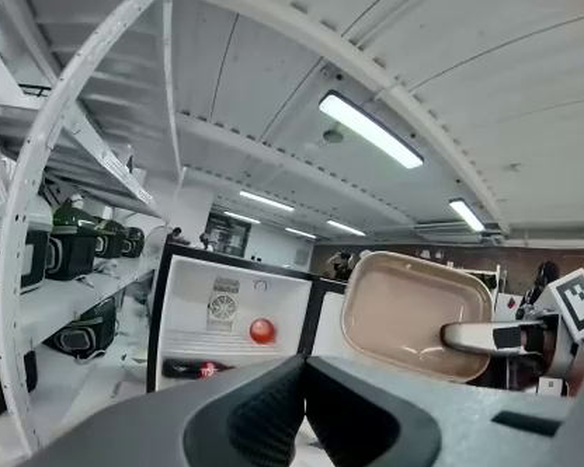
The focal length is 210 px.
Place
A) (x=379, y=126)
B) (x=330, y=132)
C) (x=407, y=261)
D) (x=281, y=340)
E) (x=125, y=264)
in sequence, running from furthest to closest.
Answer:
(x=330, y=132) > (x=379, y=126) > (x=125, y=264) > (x=281, y=340) > (x=407, y=261)

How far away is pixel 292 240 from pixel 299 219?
0.514m

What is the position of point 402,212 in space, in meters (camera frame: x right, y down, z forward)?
(2.272, -0.466, 4.091)

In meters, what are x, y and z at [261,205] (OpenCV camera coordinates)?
(-0.651, -0.612, 4.555)

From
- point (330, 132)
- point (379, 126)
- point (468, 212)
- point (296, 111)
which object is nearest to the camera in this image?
point (379, 126)

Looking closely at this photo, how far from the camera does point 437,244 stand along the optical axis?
159.83 inches

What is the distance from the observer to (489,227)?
3.042 m

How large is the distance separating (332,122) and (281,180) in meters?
1.870

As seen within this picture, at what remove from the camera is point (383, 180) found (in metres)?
3.143

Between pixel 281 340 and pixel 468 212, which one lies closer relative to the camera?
pixel 281 340

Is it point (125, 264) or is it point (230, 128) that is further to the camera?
point (230, 128)

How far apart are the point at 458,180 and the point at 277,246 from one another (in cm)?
359.2

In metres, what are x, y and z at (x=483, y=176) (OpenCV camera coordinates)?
(2.457, -0.803, 2.147)

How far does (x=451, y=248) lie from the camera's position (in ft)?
12.541

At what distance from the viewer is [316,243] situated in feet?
16.536

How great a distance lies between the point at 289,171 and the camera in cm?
358.0

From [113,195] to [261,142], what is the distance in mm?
2305

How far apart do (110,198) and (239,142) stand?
200.9cm

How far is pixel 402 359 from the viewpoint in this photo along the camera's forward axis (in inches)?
7.03

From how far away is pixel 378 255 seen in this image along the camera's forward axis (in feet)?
0.769

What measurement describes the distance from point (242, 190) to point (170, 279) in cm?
399.4

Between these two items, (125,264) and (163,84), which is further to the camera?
(125,264)

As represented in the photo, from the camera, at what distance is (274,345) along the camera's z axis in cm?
63.0
